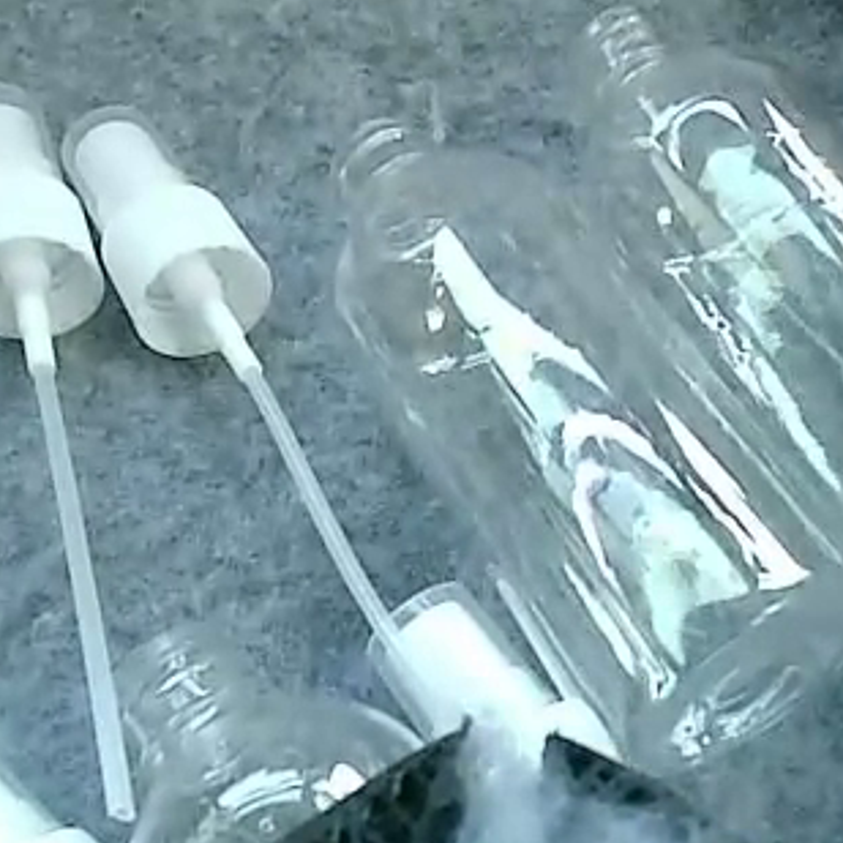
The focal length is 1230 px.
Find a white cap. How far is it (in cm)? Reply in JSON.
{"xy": [156, 222], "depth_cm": 19.9}
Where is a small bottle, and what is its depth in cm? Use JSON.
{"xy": [235, 765], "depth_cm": 15.7}
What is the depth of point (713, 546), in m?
0.195
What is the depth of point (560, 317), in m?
0.213
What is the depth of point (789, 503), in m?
0.198
